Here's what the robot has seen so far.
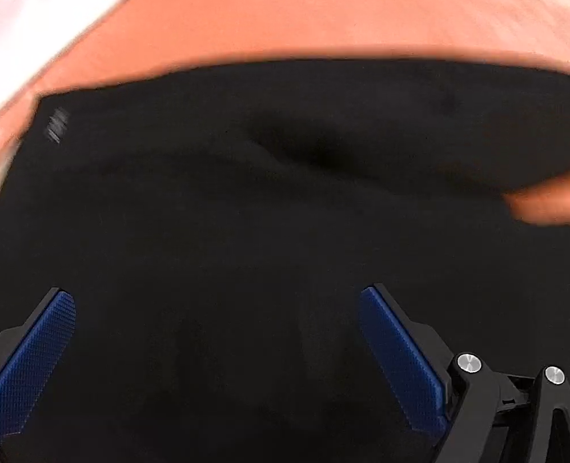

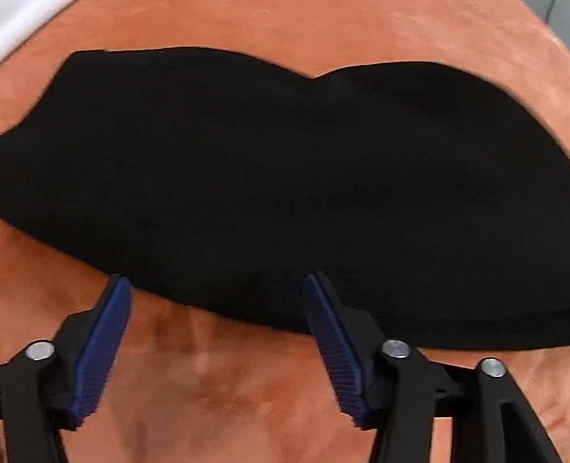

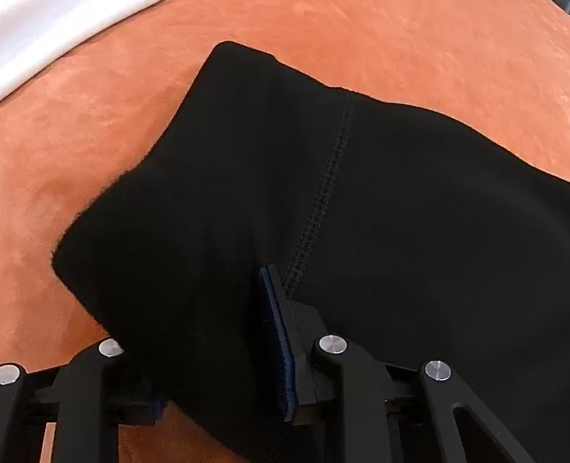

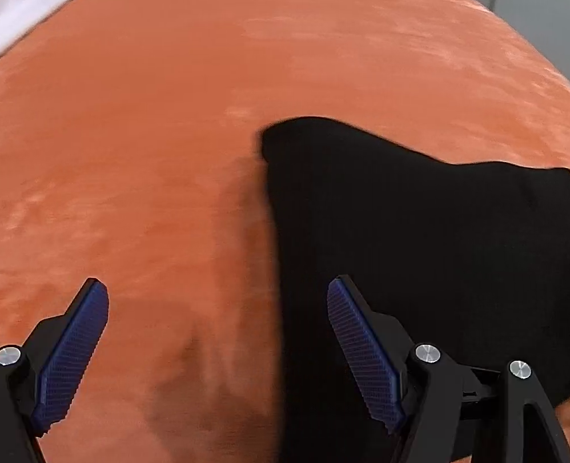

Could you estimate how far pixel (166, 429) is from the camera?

approximately 0.169 m

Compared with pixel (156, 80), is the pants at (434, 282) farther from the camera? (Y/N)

N

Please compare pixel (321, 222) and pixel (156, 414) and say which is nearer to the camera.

pixel (156, 414)

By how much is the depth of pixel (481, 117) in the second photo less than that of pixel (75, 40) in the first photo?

0.144 m

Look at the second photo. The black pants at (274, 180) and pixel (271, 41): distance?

approximately 0.204 m

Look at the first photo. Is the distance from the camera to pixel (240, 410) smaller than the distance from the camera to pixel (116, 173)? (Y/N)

Y

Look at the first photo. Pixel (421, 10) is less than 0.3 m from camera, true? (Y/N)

N

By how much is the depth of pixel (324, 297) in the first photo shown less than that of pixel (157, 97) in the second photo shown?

0.065 m

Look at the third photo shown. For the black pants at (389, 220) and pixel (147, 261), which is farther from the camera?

the black pants at (389, 220)

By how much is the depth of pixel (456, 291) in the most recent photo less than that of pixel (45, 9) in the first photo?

0.198 m

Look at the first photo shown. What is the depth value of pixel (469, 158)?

approximately 0.222 m

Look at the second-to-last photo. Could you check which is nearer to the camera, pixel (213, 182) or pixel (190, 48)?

pixel (213, 182)

